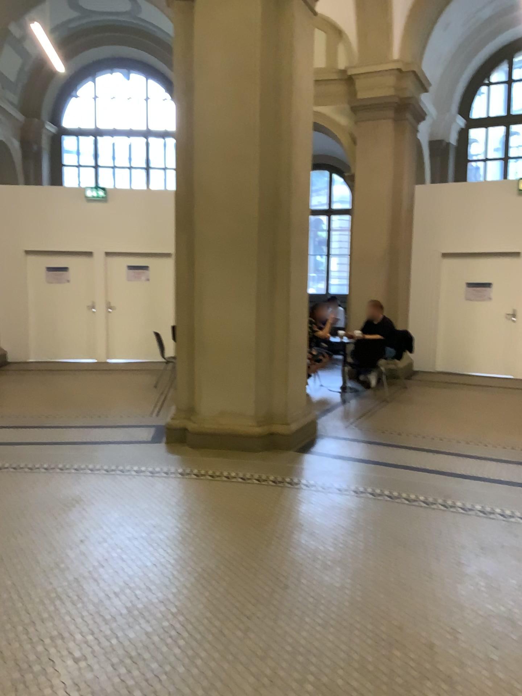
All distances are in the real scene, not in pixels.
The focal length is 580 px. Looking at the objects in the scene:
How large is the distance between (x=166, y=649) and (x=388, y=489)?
2303 millimetres

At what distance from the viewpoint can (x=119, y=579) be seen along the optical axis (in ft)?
9.66

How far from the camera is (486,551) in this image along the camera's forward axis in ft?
10.8

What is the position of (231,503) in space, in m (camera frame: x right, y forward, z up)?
(-0.21, 3.95, -1.06)

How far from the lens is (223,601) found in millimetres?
2764

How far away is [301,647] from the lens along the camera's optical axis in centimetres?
243

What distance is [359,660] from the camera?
2.34 meters

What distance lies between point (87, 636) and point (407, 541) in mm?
1864

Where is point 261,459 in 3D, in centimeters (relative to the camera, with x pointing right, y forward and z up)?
(-1, 493, -96)

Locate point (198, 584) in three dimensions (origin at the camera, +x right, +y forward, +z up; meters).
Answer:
(-0.32, 2.90, -1.19)

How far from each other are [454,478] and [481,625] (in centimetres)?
201

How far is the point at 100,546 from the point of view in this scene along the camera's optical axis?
3.30 meters

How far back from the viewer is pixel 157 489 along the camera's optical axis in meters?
4.18

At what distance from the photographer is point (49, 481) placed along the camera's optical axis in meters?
4.32

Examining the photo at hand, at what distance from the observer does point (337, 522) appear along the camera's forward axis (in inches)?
145
